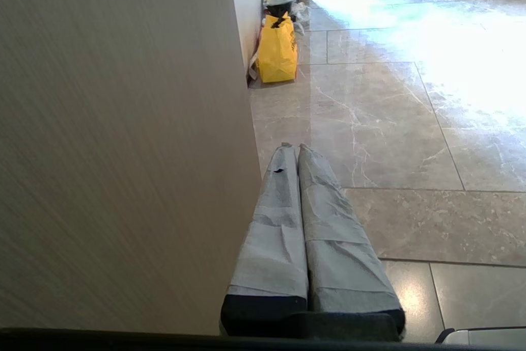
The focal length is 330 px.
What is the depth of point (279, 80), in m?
1.52
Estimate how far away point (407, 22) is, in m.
1.90
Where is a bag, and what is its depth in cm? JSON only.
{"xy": [276, 62], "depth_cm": 145.2}
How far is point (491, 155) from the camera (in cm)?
109.1
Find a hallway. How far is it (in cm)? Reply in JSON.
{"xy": [435, 99], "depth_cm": 134.3}
